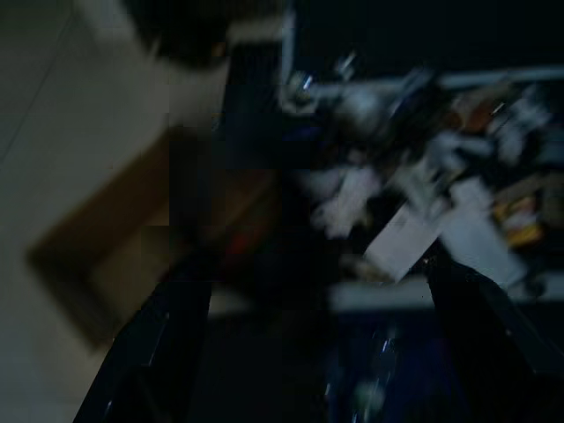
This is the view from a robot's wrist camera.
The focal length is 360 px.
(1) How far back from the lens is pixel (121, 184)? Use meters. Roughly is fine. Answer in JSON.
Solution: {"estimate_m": 0.84}
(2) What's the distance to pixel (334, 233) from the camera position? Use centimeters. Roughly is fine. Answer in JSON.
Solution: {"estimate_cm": 87}
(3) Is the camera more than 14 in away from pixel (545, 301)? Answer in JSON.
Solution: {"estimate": true}
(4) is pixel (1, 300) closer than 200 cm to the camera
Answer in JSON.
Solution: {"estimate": true}
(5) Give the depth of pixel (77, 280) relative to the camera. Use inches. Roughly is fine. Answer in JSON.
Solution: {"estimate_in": 35}
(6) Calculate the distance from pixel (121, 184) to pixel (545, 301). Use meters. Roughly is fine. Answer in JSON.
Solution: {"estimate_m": 0.98}
